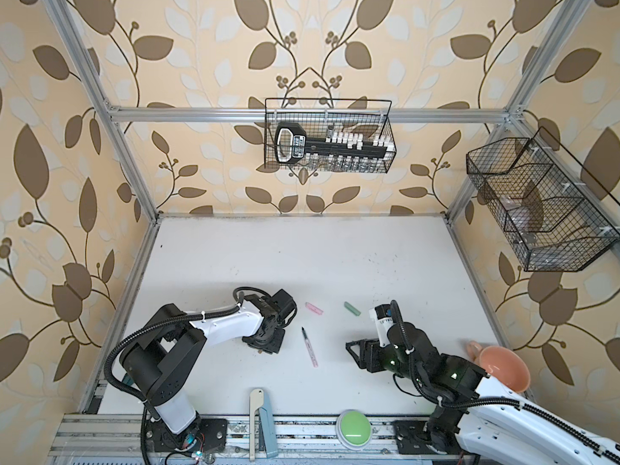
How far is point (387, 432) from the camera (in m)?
0.761
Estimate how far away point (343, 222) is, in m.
1.207
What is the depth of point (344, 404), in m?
0.802
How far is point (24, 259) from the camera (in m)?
0.662
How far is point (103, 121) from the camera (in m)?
0.932
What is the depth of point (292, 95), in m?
0.902
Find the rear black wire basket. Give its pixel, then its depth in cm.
(301, 135), 82.5 cm
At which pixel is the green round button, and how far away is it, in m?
(353, 431), 0.741 m
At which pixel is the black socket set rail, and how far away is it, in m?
(292, 144), 0.847 m
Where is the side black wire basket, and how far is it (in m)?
(550, 208), 0.762 m
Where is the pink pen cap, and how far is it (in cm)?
(312, 307), 96.6 cm
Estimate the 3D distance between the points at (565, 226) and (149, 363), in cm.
91.5
